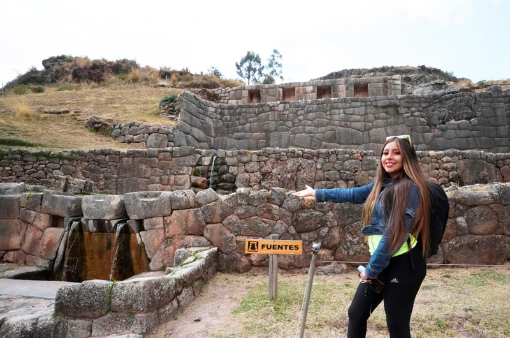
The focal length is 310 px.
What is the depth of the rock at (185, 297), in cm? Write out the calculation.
Edge pixels: (183, 288), (188, 305)
Actual size: about 19.4 cm
Apparent size = sqrt((188 - 183)^2 + (305 - 288)^2) = 18 px
Depth = focal length * actual size / apparent size = 310 * 19.4 / 18 = 334.1 cm
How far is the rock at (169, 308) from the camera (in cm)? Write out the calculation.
Edge pixels: (158, 317), (178, 305)
Actual size: about 24.0 cm
Apparent size = sqrt((178 - 158)^2 + (317 - 305)^2) = 23 px
Depth = focal length * actual size / apparent size = 310 * 24.0 / 23 = 323.5 cm
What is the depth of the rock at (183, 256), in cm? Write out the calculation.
Edge pixels: (173, 266), (190, 250)
Actual size: about 31.0 cm
Apparent size = sqrt((190 - 173)^2 + (266 - 250)^2) = 23 px
Depth = focal length * actual size / apparent size = 310 * 31.0 / 23 = 417.8 cm
